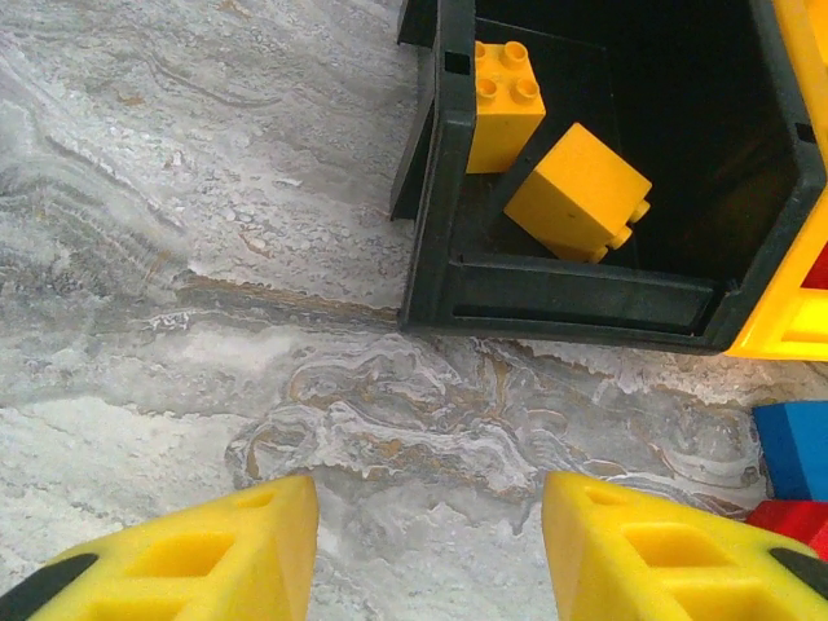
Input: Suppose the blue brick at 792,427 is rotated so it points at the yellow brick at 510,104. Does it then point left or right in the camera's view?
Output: left
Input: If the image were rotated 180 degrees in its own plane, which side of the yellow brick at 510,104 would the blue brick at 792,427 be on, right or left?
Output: left
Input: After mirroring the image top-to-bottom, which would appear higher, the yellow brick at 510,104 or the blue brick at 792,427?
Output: the blue brick
